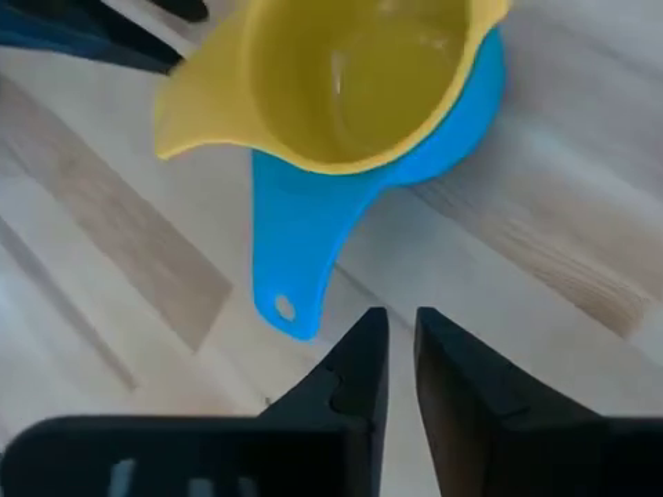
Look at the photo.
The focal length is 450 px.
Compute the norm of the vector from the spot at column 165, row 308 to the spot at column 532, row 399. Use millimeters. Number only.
227
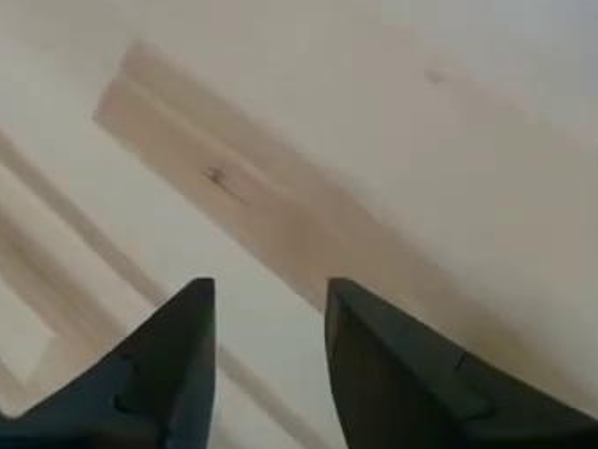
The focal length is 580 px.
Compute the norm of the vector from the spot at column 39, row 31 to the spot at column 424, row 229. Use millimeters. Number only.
172
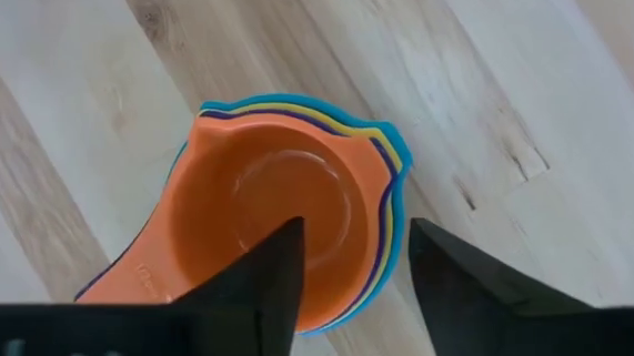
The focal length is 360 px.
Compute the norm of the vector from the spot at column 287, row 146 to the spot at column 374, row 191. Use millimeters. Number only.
39
